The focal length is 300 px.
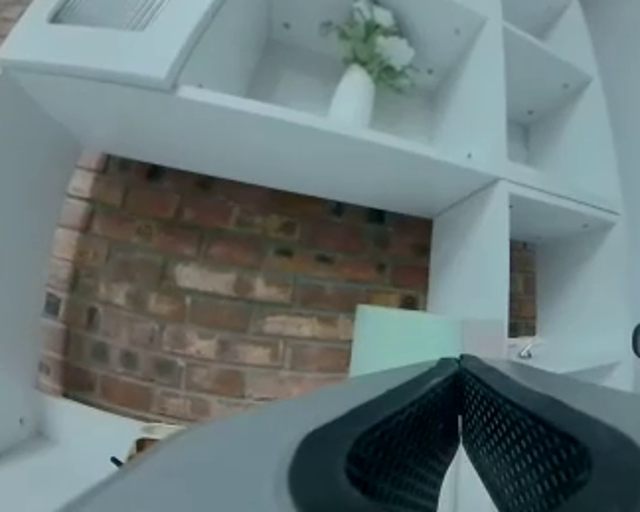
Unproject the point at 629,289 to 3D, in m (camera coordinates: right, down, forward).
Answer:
(0.496, 0.081, 0.321)

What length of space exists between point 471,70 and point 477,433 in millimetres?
550

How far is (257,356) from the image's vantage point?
58.1cm

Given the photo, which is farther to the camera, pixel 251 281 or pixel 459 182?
pixel 251 281

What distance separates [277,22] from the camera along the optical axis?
52.2cm

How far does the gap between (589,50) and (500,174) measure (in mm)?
502

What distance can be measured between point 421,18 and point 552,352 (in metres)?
0.712

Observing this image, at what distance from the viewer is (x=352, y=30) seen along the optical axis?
42.1 centimetres

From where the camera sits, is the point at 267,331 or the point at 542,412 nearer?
the point at 542,412

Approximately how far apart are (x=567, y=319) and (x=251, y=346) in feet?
1.985

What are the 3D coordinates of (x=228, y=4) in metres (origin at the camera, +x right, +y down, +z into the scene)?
(-0.150, -0.315, 0.338)

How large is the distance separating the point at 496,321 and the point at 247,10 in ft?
1.864

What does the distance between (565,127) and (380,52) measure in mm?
449

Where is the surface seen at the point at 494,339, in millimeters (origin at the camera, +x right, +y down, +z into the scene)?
(181, 98, 285)

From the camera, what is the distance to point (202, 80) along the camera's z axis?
36.8 cm

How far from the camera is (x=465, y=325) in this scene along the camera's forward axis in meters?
0.286

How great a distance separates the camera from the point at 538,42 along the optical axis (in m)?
0.363

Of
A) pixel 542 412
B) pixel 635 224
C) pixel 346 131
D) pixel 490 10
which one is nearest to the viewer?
pixel 542 412

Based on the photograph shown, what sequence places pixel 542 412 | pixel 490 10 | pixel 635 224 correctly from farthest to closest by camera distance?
pixel 635 224 > pixel 490 10 > pixel 542 412

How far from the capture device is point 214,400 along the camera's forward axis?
1.865ft

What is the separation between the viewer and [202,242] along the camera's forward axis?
599 millimetres

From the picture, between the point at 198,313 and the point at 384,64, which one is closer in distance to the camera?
the point at 384,64

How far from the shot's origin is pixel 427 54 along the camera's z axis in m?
0.487
